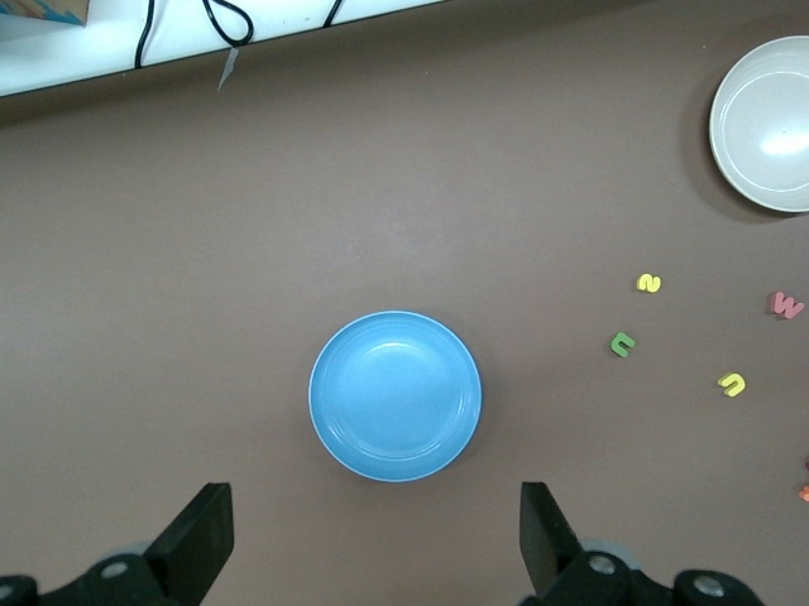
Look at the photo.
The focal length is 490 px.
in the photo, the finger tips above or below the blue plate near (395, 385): below
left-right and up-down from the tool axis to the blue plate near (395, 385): left 1 cm and down 6 cm
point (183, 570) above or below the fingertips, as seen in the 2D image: below
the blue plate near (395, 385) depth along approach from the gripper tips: 41 cm
